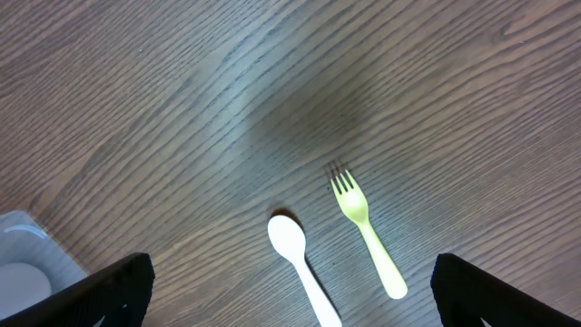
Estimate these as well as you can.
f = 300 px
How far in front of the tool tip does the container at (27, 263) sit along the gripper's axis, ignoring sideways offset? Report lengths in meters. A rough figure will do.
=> 0.16 meters
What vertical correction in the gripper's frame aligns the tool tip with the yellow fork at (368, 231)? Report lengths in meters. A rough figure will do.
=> down: 0.11 meters
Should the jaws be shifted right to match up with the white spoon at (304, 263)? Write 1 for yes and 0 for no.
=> 1
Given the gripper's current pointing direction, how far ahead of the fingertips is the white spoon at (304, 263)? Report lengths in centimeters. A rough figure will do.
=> 16 centimeters
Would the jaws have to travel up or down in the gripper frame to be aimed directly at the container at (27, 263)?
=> down
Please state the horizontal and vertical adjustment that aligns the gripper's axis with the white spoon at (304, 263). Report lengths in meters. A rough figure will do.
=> right: 0.02 meters and down: 0.15 meters
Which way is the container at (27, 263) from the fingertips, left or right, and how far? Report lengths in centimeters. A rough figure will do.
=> left: 27 centimeters
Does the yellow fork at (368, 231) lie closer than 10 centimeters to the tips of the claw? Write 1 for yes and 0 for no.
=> 0
